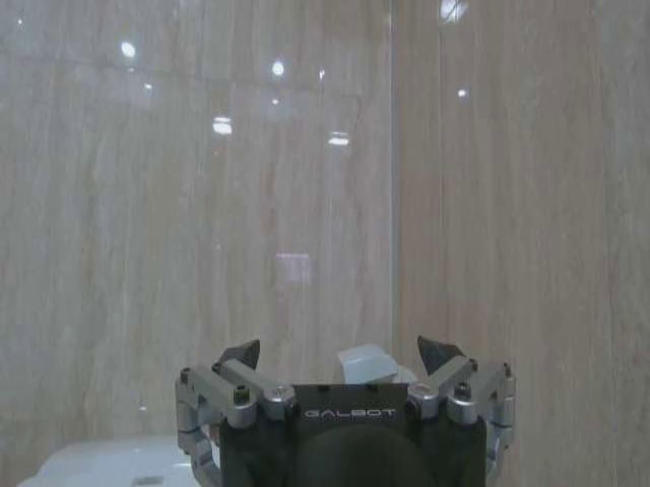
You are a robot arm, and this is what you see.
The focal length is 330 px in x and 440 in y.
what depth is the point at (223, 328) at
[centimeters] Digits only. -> 78.3
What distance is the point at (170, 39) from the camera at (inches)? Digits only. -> 32.0
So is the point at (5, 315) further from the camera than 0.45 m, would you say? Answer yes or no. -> yes
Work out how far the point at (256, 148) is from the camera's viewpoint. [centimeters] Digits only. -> 84.0
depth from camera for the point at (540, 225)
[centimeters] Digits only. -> 39.7
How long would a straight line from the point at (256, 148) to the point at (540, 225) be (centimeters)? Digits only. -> 64.6
